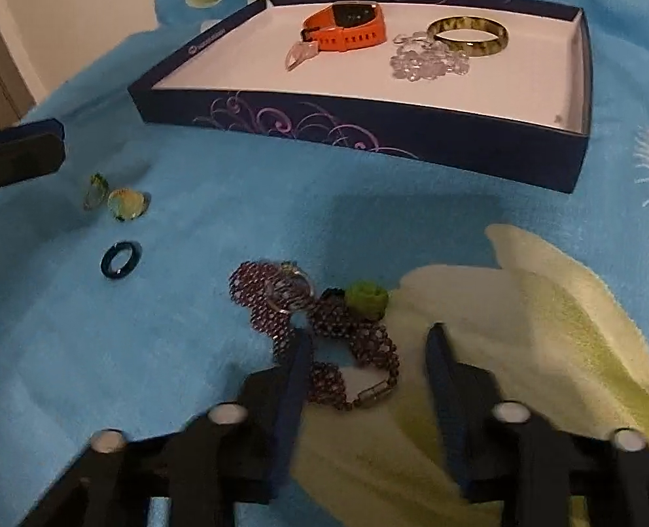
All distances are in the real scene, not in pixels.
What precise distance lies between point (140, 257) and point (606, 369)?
0.201 metres

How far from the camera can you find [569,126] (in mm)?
171

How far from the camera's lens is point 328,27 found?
303 mm

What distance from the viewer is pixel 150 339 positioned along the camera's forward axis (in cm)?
15.3

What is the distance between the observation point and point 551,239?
0.452 ft

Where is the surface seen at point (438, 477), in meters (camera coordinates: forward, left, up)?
(0.100, -0.031, -0.062)

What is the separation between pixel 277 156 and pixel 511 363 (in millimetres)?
153

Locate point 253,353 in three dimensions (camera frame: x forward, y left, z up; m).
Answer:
(0.139, 0.026, -0.032)

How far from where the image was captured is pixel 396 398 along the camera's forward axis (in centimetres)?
11.8

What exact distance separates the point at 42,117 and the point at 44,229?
9.96 inches

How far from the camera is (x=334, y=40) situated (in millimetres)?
264

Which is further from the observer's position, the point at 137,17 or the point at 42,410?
the point at 137,17

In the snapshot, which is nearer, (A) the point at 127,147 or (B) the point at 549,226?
(B) the point at 549,226

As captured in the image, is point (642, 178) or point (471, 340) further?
point (642, 178)

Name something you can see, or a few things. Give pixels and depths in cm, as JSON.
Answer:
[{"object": "green bead", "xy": [368, 299], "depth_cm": 13.5}]

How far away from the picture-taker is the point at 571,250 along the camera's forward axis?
0.435 feet

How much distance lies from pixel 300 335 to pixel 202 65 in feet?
0.921

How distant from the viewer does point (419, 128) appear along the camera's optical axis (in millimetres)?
164
